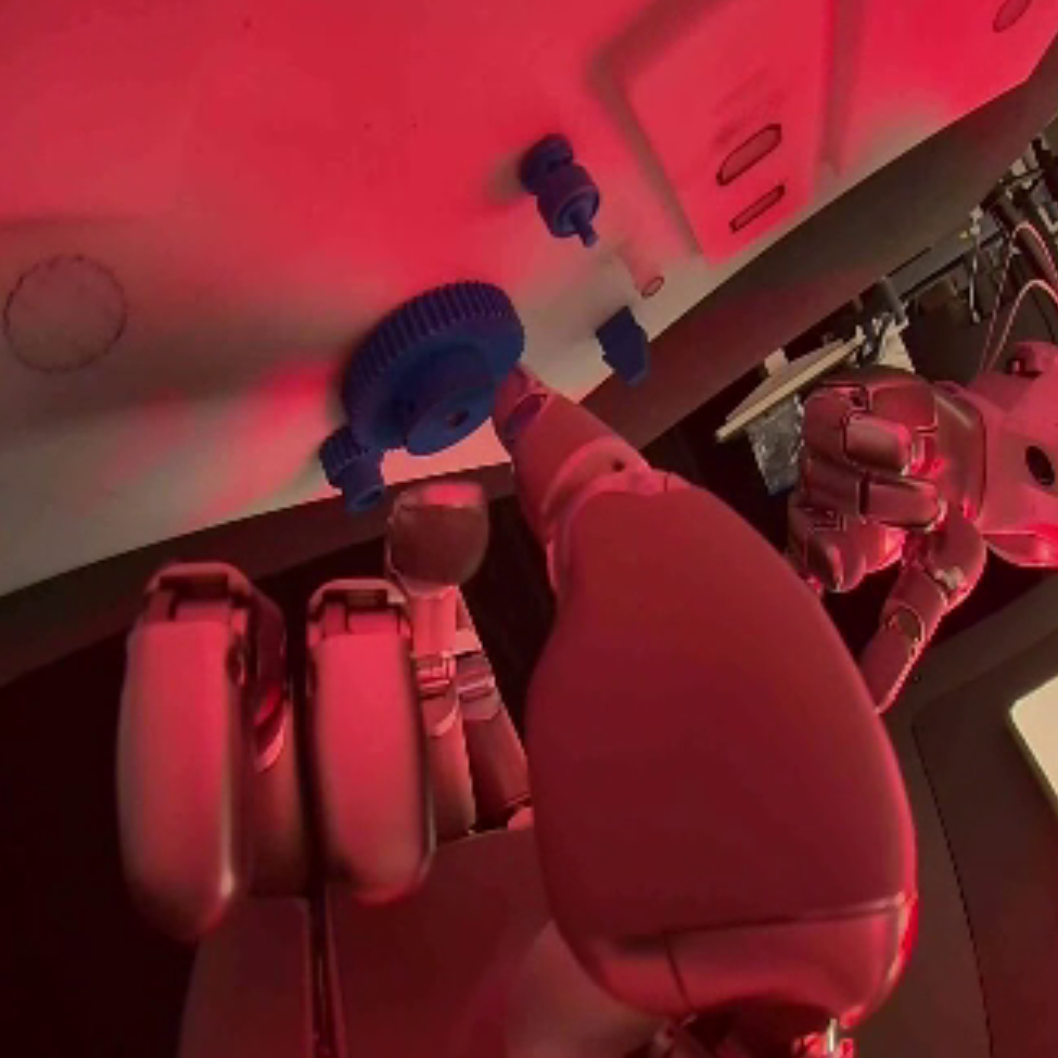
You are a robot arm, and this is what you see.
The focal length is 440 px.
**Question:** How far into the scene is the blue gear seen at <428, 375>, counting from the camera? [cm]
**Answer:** That's 11.7 cm.

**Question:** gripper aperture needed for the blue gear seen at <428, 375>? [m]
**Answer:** 0.055 m wide.

